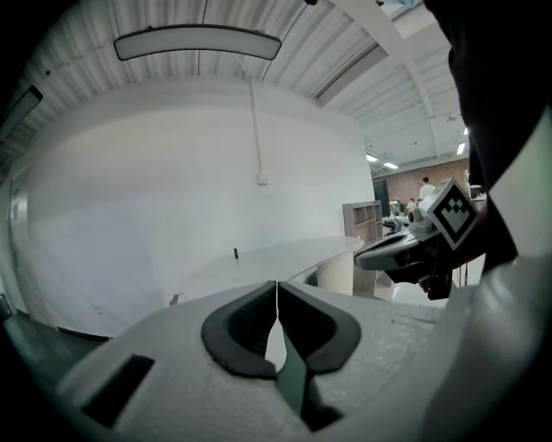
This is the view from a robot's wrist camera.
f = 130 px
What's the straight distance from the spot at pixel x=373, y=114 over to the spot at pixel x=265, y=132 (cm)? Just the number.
231.7

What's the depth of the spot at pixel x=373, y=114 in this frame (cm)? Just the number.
170.0

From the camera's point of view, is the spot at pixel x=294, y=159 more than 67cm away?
yes

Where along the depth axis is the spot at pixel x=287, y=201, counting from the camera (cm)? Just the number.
118.4

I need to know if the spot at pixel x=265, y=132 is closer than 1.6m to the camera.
yes

